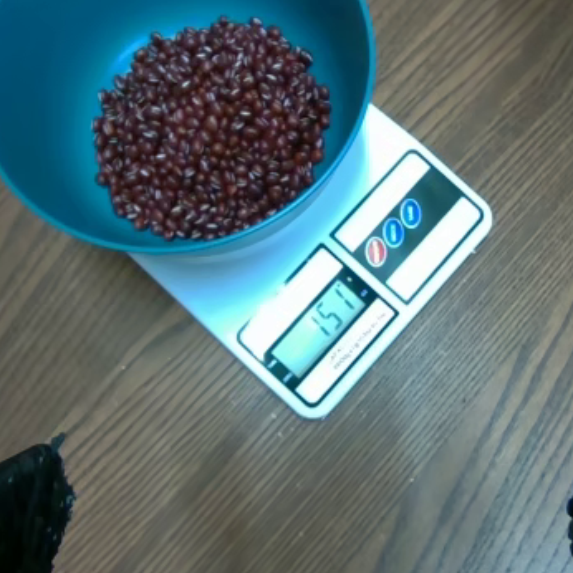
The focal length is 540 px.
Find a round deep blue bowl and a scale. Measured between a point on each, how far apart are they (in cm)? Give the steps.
Round deep blue bowl: at (62, 35), depth ≈ 25.6 cm
Scale: at (305, 298), depth ≈ 28.2 cm
Offset across the image ≈ 17.2 cm
Depth offset = 28.2 − 25.6 = 2.6 cm
Straight-line distance = √(offset across the image² + depth offset²) = √(17.2² + 2.6²) = 17.4 cm
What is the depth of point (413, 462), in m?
0.28
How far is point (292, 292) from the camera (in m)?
0.28
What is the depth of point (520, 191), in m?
0.31
